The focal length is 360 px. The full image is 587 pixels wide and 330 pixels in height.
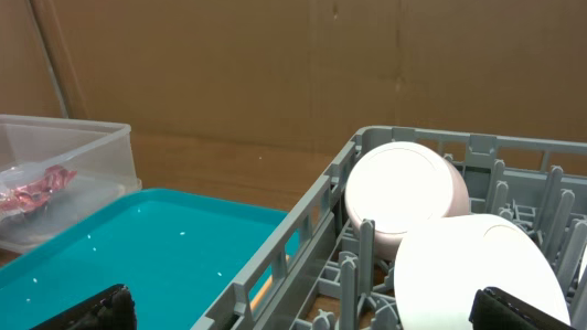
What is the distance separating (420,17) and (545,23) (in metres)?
0.160

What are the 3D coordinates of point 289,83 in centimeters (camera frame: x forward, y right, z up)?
(65.1, -0.6, 14.7)

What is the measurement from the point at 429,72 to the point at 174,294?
464mm

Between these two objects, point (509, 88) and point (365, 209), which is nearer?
point (365, 209)

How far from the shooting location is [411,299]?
0.205 meters

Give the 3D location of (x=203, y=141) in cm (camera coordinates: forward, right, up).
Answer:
(77.0, -19.1, 4.9)

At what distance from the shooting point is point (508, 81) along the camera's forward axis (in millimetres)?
505

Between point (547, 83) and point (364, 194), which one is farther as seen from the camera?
point (547, 83)

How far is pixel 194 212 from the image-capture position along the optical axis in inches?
19.34

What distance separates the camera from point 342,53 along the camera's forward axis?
0.590m

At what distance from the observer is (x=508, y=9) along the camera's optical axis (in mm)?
473

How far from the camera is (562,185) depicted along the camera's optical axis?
0.393 meters

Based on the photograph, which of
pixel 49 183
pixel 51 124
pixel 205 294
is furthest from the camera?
pixel 51 124

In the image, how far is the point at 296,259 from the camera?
29.1 cm

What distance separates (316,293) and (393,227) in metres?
0.099

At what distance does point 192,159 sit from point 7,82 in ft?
1.788

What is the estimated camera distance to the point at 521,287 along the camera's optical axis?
0.201 metres

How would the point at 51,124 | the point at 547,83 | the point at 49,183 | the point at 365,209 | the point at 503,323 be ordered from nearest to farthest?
1. the point at 503,323
2. the point at 365,209
3. the point at 49,183
4. the point at 547,83
5. the point at 51,124

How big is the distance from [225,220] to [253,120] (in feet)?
0.970

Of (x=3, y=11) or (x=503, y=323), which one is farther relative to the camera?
(x=3, y=11)

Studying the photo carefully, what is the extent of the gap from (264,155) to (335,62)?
21.2 cm

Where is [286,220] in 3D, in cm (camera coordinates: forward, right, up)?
(28.0, -0.5, -4.3)

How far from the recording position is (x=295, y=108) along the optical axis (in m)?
0.667
